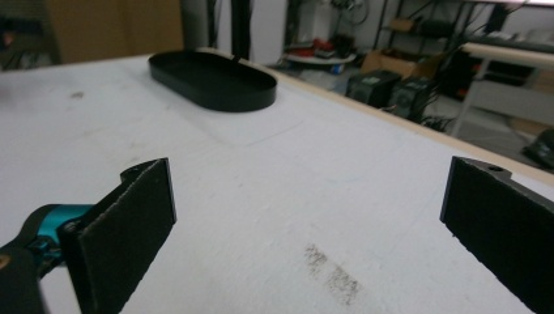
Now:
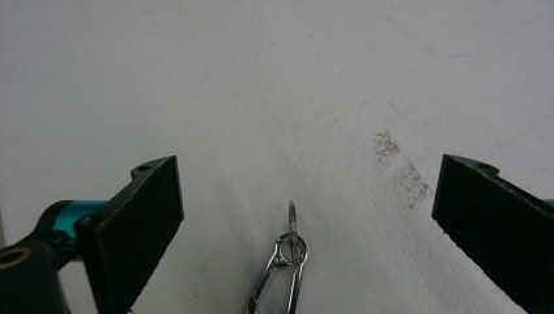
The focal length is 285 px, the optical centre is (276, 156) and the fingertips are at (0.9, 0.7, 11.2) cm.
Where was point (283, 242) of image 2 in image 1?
out of view
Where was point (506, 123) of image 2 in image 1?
[397, 220]
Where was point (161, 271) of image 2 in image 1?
out of view
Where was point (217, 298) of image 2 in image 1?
out of view
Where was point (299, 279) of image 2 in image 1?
out of view
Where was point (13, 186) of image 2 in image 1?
out of view
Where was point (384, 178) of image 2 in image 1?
[321, 284]
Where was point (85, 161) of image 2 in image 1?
out of view
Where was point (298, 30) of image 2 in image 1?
[230, 183]
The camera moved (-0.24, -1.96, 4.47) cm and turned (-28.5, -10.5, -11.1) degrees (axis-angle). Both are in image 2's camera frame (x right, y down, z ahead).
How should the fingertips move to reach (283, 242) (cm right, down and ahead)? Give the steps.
In image 1: out of view, so can't triangulate
Depth ≈ 15.1 cm
Right of the camera = (x − centre x) × depth ÷ focal length = (283 − 276) × 15.1 ÷ 285 = 0.4 cm
Down from the camera = (y − centre y) × depth ÷ focal length = (242 − 156) × 15.1 ÷ 285 = 4.6 cm
From the fingertips = (right, down, depth) − fingertips = (0.4, 4.6, 15.1) − (0.9, 0.7, 11.2) = (-0.5, 3.9, 3.9) cm
Is that point where the fingertips would close? no
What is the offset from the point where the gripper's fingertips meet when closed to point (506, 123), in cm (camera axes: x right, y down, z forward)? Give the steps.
In image 1: (397, 220)
Lens distortion: small
Without the rotation = (397, 220) rotated by (28.5, 10.5, 11.1) degrees = (462, 105)
Parallax in x = 462 − 506 = -44 px
Pixels from centre = 462 − 276 = 186 px
Depth = (focal length × move right − pixels from centre × move ahead) ÷ parallax = (285 × (-0.24) − 186 × 4.47) ÷ (-44) = (-68.4 − 831.42) ÷ (-44) = -899.82 ÷ (-44) = 20.5 cm
Right of the camera = (x − centre x) × depth ÷ focal length = (506 − 276) × 20.5 ÷ 285 = 16.5 cm
Down from the camera = (y − centre y) × depth ÷ focal length = (123 − 156) × 20.5 ÷ 285 = -2.4 cm
From the fingertips = (right, down, depth) − fingertips = (16.5, -2.4, 20.5) − (0.9, 0.7, 11.2) = (15.6, -3.1, 9.3) cm
Is that point where the fingertips would close? no
